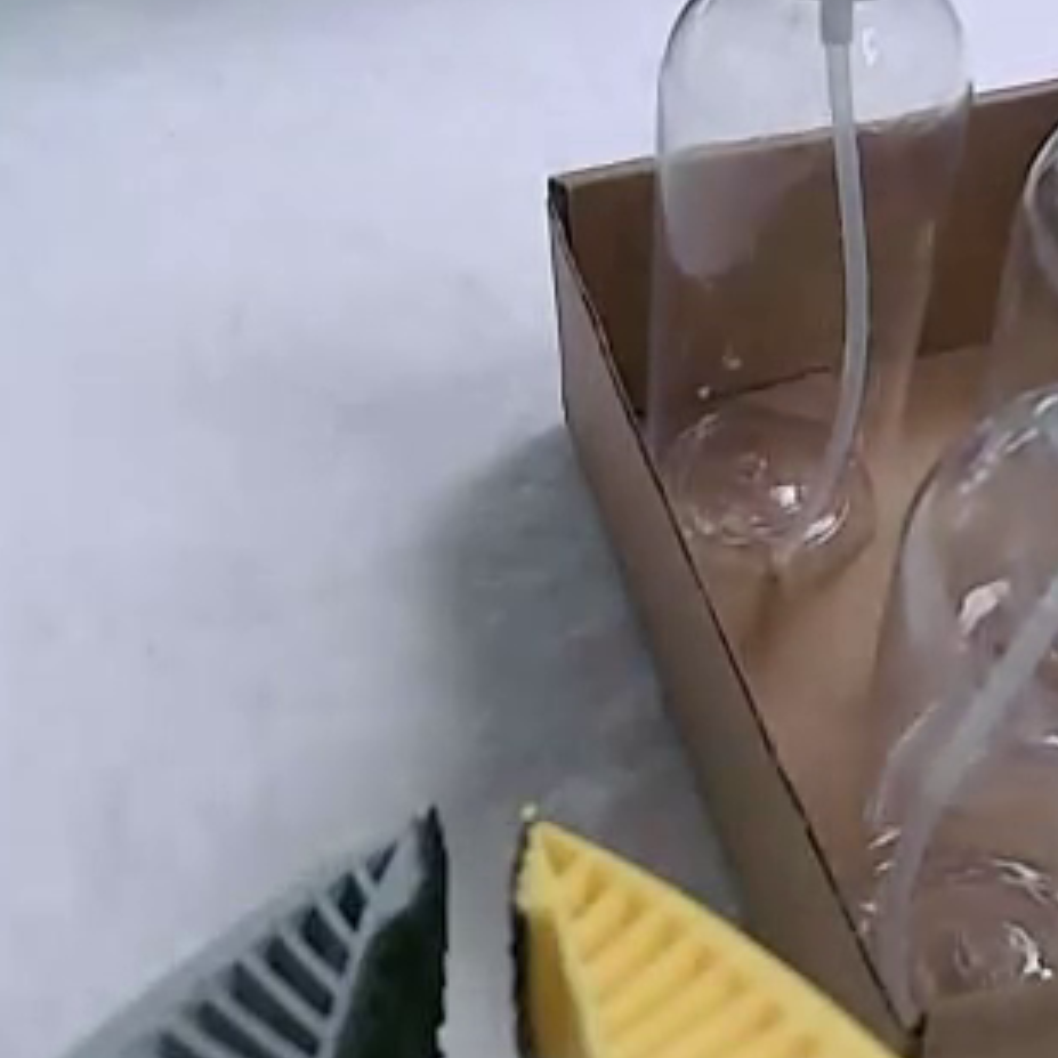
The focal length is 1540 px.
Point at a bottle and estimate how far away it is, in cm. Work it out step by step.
Pixel: (813, 87)
Endpoints: (660, 145), (958, 154)
Size in the image = √((958 - 660)² + (154 - 145)²) = 298 px
True size ≈ 4.3 cm
Distance = focal length · true size / size in the image = 1540 · 4.3 / 298 = 22.2 cm
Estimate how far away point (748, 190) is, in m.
0.221
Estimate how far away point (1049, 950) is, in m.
0.215
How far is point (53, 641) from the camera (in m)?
0.275
